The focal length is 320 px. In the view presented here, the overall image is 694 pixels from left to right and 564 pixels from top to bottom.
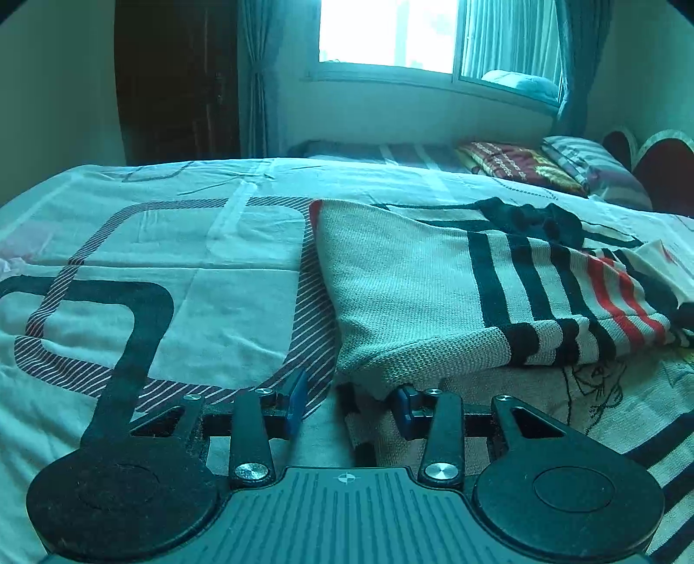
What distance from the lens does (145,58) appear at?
1.232m

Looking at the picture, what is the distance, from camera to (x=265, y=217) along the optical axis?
284mm

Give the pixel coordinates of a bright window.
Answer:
(390,39)

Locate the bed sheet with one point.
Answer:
(182, 277)

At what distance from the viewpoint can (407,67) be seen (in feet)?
4.772

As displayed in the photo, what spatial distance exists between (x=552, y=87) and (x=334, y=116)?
169.5 cm

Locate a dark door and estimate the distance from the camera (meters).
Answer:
[173, 82], 1.370 meters

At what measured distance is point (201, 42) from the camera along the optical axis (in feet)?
4.077

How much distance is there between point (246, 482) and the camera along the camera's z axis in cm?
6.0

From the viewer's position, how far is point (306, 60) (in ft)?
4.616

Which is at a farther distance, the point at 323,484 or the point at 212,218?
the point at 212,218

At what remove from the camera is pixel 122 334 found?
17.1 centimetres

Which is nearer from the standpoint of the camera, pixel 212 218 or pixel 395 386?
pixel 395 386

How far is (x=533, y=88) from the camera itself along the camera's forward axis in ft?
5.538

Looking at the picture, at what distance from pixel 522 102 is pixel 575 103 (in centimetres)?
38.8

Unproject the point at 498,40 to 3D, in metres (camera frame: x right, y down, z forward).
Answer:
(1.472, -2.539, 2.132)

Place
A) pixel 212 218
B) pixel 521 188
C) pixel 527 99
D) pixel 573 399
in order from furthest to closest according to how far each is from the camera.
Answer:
pixel 527 99, pixel 521 188, pixel 212 218, pixel 573 399

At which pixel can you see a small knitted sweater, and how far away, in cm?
[433, 295], 17.6 cm

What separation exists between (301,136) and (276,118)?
0.635 feet

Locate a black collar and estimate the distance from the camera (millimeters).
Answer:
(538,221), 308 millimeters

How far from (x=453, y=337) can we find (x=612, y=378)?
138 millimetres

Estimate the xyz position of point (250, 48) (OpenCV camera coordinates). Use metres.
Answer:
(-0.492, -1.288, 1.232)
